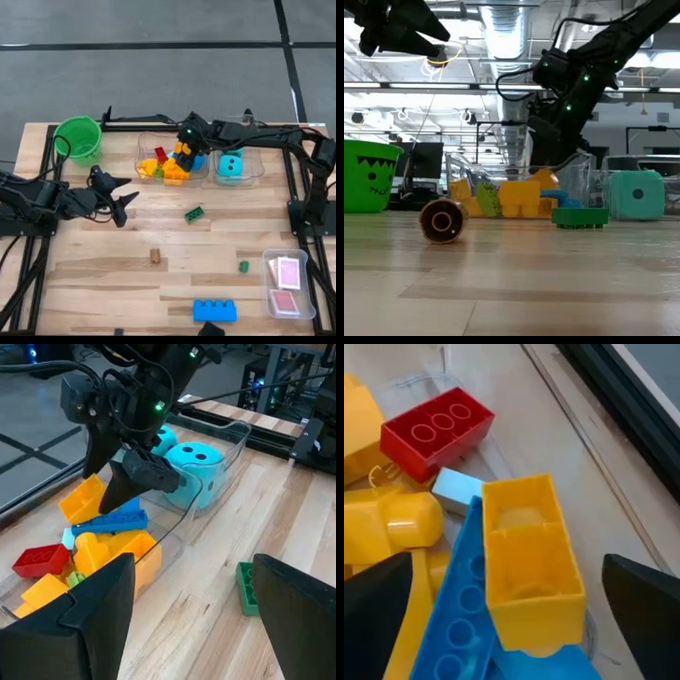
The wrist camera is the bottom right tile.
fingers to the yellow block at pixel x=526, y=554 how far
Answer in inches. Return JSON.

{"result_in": 0.6}

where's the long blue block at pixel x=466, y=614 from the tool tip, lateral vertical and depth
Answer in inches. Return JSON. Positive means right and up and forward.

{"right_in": -0.7, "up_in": -1.5, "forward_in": 0.7}

